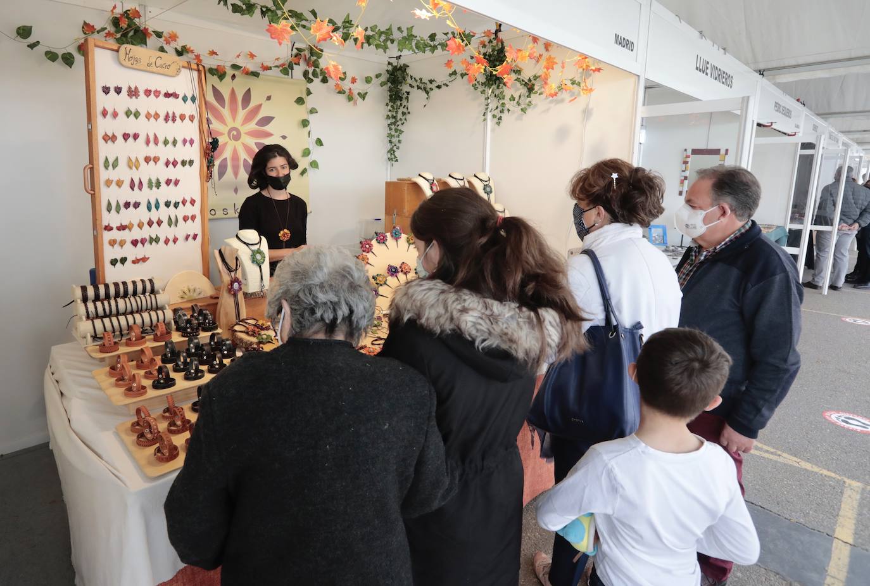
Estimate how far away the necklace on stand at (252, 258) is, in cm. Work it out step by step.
Edges: (248, 229), (260, 294)
Physical span ≈ 31.0 cm
Span in the image = sqrt((260 - 248)^2 + (294 - 229)^2) = 66 px
Focal length ≈ 500 px
Depth = focal length * physical span / span in the image = 500 * 31.0 / 66 = 234.8 cm
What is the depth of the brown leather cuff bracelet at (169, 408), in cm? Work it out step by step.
Edges: (171, 394), (164, 419)
Physical span ≈ 7.7 cm
Span in the image = sqrt((171 - 164)^2 + (419 - 394)^2) = 26 px
Depth = focal length * physical span / span in the image = 500 * 7.7 / 26 = 148.1 cm
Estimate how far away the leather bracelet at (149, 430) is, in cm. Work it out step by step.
Edges: (147, 417), (147, 447)
Physical span ≈ 8.5 cm
Span in the image = 447 - 417 = 30 px
Depth = focal length * physical span / span in the image = 500 * 8.5 / 30 = 141.7 cm
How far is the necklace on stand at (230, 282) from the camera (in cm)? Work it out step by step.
Edges: (223, 245), (226, 329)
Physical span ≈ 38.3 cm
Span in the image = sqrt((226 - 223)^2 + (329 - 245)^2) = 84 px
Depth = focal length * physical span / span in the image = 500 * 38.3 / 84 = 228.0 cm
